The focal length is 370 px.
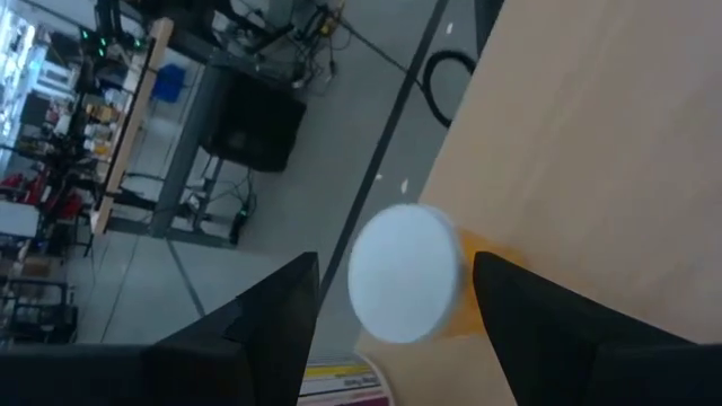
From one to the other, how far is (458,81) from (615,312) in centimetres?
147.8

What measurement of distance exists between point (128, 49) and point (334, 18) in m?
1.236

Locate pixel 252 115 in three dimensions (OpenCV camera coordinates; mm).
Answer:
(-642, -520, 2091)

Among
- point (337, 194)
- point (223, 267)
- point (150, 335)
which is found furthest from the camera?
point (150, 335)

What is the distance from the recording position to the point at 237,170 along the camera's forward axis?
274.5cm

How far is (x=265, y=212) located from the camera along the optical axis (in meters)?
2.362

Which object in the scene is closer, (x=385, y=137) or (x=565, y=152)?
(x=565, y=152)

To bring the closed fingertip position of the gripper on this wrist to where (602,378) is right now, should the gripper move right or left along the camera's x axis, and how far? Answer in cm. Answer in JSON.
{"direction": "right", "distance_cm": 2.7}

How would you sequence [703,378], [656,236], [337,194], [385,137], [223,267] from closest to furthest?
[703,378] < [656,236] < [385,137] < [337,194] < [223,267]

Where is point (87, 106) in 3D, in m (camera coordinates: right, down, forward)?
(-1.413, -0.510, 1.846)

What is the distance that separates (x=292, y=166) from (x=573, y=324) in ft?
7.386

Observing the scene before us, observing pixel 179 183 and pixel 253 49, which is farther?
pixel 253 49

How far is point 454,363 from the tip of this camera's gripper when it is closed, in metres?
0.080

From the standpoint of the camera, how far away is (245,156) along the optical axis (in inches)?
84.39

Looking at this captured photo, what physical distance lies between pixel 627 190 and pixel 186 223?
9.154 ft

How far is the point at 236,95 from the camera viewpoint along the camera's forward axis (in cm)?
200.2

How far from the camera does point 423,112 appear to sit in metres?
1.574

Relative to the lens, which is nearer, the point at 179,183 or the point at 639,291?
the point at 639,291

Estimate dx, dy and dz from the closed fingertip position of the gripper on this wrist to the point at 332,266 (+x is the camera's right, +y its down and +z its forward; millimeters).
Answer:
(-165, 273, 1665)

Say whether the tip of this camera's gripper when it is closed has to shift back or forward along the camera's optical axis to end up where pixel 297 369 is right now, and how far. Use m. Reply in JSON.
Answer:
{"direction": "back", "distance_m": 0.025}

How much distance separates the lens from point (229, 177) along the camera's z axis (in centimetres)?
281.3

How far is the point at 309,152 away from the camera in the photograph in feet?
7.040

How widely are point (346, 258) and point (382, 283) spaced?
1615 mm

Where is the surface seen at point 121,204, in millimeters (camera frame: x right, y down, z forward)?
(-1534, -10, 2288)

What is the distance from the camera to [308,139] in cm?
219.2

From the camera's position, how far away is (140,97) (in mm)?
1844

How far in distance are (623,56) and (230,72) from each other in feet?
6.858
